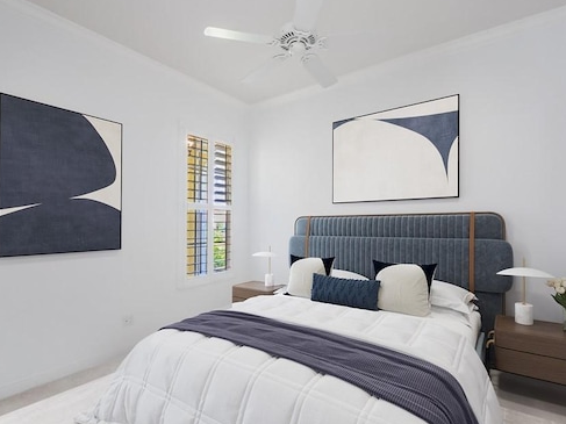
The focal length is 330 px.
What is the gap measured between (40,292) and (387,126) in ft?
11.4

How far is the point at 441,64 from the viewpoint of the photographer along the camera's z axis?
3.22m

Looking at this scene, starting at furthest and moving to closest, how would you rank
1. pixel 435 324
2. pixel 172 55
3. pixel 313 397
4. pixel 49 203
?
pixel 172 55 → pixel 49 203 → pixel 435 324 → pixel 313 397

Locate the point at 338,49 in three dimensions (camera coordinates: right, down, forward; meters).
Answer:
(0.52, -1.54, 3.17)

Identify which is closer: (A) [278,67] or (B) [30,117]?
(B) [30,117]

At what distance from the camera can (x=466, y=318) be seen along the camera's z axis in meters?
2.48

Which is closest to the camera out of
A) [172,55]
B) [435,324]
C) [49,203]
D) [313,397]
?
[313,397]

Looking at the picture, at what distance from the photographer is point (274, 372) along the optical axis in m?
1.53

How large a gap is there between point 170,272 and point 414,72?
329 centimetres

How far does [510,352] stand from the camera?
7.85 feet

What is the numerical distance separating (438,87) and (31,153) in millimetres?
3572

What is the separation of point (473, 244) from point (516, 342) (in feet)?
2.71

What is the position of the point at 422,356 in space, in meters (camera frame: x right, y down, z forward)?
(0.69, 0.72, 1.68)

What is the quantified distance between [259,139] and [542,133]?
120 inches

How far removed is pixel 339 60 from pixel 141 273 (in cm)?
295

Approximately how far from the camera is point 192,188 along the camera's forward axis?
154 inches

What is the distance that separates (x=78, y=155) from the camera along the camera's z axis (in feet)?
9.17

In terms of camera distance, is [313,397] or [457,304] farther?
[457,304]

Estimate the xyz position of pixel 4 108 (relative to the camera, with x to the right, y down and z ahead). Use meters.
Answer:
(-2.02, -0.75, 2.35)

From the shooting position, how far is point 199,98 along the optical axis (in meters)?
3.97

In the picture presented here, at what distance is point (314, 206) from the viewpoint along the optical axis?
403cm

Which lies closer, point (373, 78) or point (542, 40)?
point (542, 40)

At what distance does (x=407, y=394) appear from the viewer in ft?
4.40
